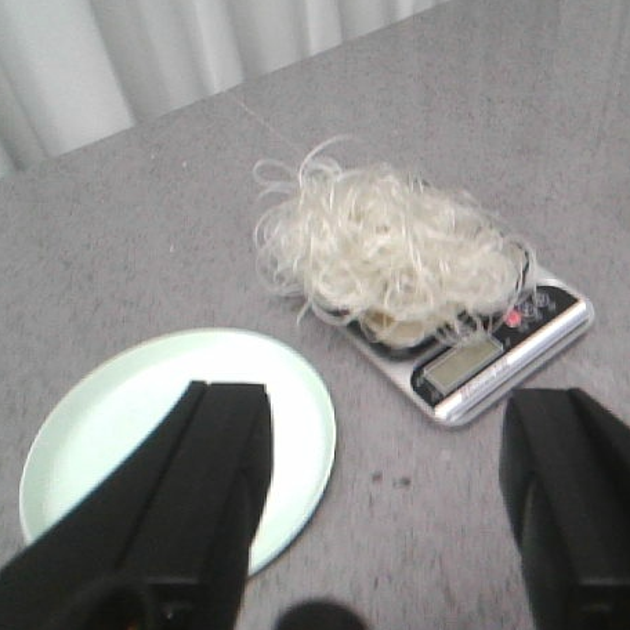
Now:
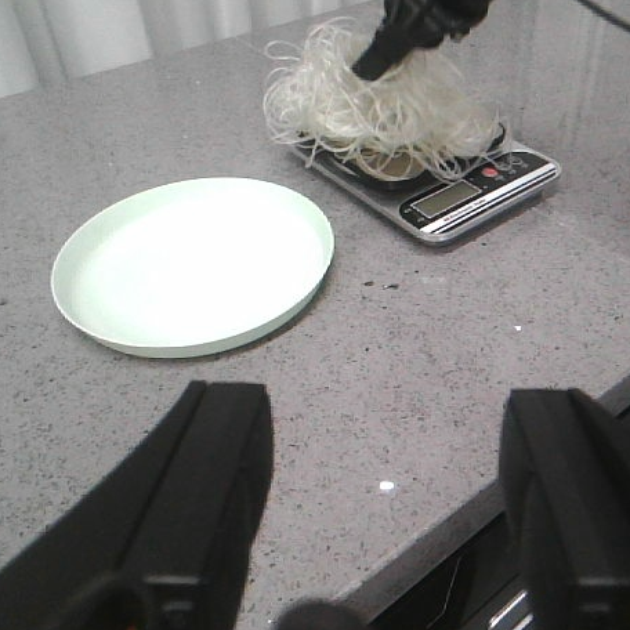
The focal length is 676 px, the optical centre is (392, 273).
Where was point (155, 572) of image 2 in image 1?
on the gripper
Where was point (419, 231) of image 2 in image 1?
[434, 412]
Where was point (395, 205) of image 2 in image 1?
[406, 368]
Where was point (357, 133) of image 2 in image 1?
[359, 303]
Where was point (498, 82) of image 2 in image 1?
[518, 157]
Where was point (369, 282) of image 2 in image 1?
[377, 474]
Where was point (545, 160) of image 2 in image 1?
[575, 298]
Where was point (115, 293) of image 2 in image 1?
hidden
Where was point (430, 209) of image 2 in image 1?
[446, 377]
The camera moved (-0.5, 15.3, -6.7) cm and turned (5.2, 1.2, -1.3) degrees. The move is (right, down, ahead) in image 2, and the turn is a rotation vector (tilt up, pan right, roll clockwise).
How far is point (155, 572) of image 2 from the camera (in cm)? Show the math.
Match in image 1: it moves with the camera, so can't triangulate
Depth by eye ≈ 7.2 cm
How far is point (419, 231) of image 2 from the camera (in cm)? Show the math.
Match in image 1: (434, 412)
Lens distortion: small
Without the rotation = (434, 412) rotated by (-5.2, -1.2, 1.3) degrees = (417, 478)
Shift in y = 478 − 231 = 247 px
Pixels from centre = 478 − 273 = 205 px
Depth = (focal length × move down − pixels from centre × move ahead) ÷ shift = (676 × 15.3 − 205 × (-6.7)) ÷ 247 = (10342.8 − (-1373.5)) ÷ 247 = 11716.3 ÷ 247 = 47.4 cm
